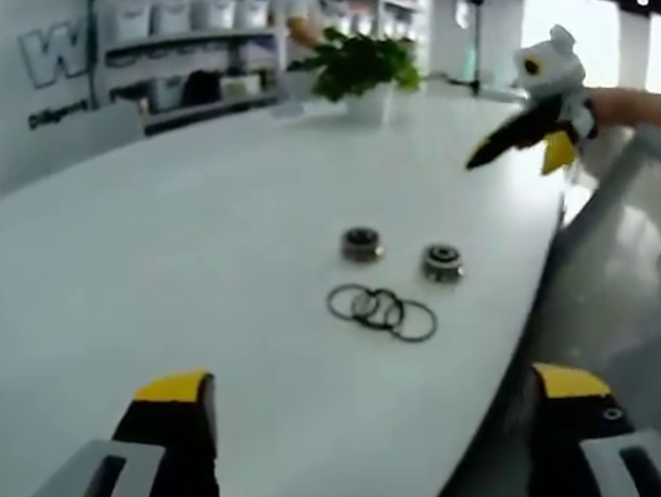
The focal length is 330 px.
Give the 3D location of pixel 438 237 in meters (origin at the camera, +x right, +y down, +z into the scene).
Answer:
(0.124, -0.011, 0.360)

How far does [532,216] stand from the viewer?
0.398 meters

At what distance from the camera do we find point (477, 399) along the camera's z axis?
0.185m

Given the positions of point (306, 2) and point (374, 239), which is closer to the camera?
point (374, 239)

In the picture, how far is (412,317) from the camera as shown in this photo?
10.12 inches

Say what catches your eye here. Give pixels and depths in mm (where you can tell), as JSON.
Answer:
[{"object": "potted plant", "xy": [354, 66], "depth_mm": 823}, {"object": "rings", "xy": [380, 308]}]

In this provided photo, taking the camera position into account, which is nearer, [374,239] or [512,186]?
[374,239]

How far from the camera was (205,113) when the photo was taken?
8.228 feet

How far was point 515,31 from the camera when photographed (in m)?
3.634

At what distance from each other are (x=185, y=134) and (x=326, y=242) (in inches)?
33.42

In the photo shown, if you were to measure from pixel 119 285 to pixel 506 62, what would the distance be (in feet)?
18.159

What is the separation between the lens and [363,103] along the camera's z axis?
92.0 centimetres

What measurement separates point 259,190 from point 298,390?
1.199 feet

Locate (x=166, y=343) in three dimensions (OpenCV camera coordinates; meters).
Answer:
(-0.136, 0.080, 0.238)

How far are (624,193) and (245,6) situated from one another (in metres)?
2.579

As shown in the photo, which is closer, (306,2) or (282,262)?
(282,262)

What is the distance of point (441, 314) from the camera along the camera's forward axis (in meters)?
0.257

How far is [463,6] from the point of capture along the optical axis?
1.563m
